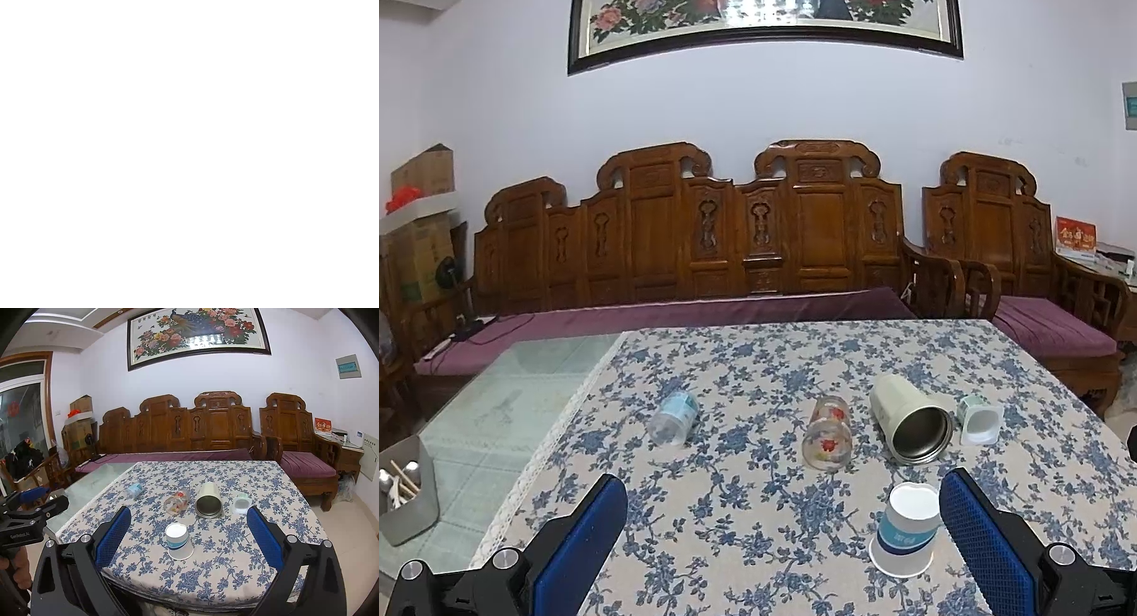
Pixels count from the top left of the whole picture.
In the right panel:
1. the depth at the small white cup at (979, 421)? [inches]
18.6 inches
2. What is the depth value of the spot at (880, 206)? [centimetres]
154.2 centimetres
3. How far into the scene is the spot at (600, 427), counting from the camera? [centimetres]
58.4 centimetres
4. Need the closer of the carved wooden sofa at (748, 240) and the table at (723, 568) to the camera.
the table
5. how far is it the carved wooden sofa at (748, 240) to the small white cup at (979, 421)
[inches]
49.2 inches
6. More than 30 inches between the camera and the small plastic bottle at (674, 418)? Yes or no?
no
